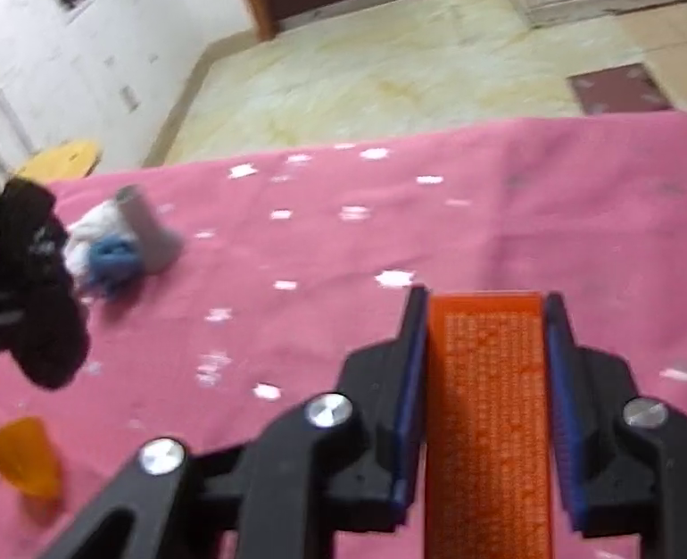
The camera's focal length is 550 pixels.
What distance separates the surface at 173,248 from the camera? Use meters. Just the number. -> 0.317
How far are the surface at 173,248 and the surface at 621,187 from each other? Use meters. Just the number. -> 0.248
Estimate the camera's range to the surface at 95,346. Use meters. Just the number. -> 0.296
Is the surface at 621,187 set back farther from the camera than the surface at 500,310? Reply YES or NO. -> YES
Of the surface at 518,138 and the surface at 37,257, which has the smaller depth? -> surface at 37,257
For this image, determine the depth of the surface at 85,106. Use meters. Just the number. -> 1.594
